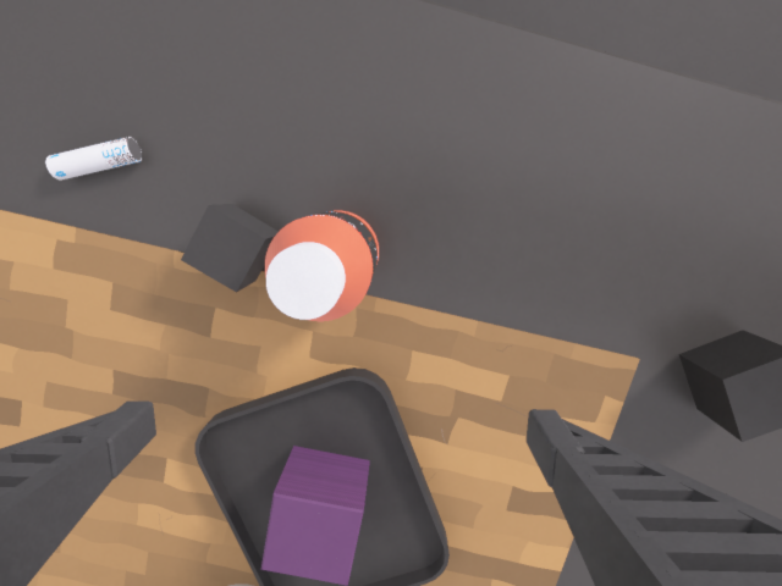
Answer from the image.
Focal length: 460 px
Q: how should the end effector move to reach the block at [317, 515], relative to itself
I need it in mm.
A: 32mm left / 135mm down / 135mm forward
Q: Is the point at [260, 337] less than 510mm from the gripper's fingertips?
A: yes
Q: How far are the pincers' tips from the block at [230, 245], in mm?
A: roughly 178mm
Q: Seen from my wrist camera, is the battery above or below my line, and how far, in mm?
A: 63mm up
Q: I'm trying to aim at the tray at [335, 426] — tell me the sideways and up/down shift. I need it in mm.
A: 27mm left / 109mm down
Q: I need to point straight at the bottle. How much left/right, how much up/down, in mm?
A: 17mm left / 18mm up
